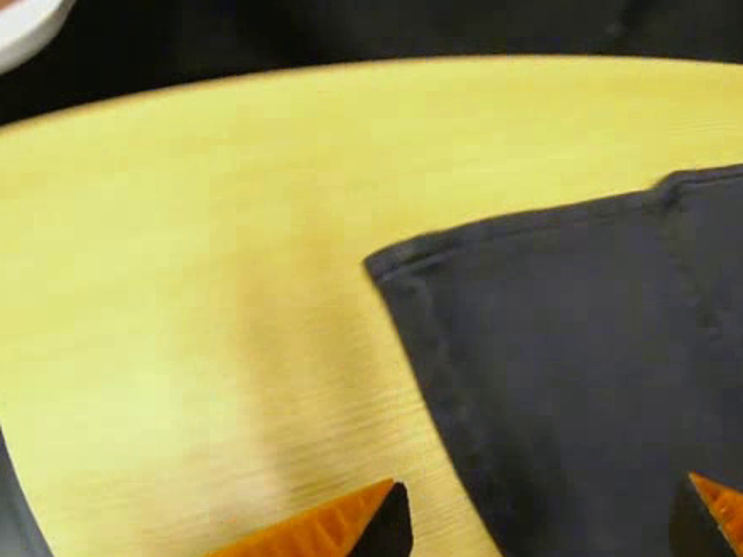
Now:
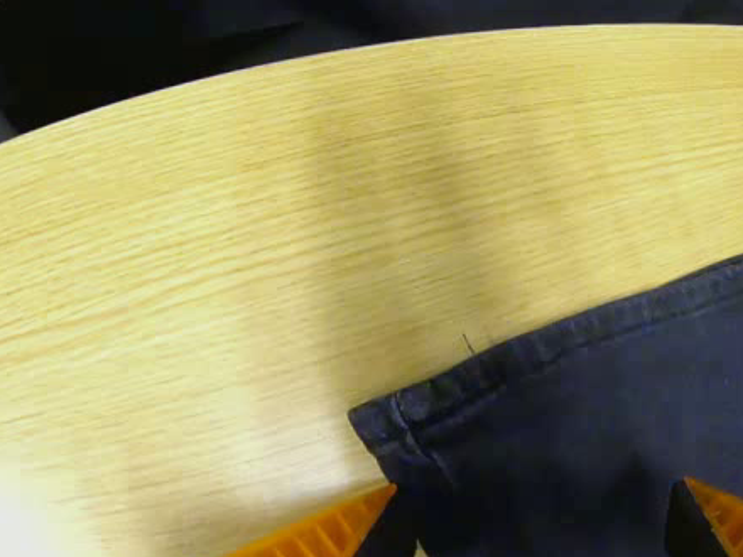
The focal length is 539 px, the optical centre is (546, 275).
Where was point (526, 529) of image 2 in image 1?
[503, 377]
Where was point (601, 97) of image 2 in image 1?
[531, 101]
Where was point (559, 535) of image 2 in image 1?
[528, 384]
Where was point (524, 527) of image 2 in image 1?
[502, 376]
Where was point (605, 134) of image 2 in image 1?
[534, 125]
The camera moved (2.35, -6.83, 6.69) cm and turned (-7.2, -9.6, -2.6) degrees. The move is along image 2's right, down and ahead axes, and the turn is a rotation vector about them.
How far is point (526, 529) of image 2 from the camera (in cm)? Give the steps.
Same point in image 1: (503, 377)
Lens distortion: too large to triangulate
Depth ≈ 14.9 cm
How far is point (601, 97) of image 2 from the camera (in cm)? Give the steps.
Same point in image 1: (531, 101)
Lens distortion: too large to triangulate
Depth ≈ 22.5 cm
